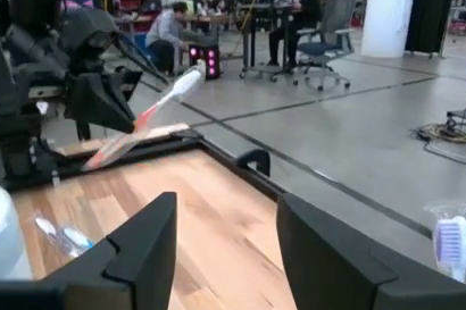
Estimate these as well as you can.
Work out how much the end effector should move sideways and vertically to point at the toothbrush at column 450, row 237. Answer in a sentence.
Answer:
Aligning the claw with the toothbrush at column 450, row 237 in the gripper's own frame takes 14.4 cm to the right and 7.4 cm down.
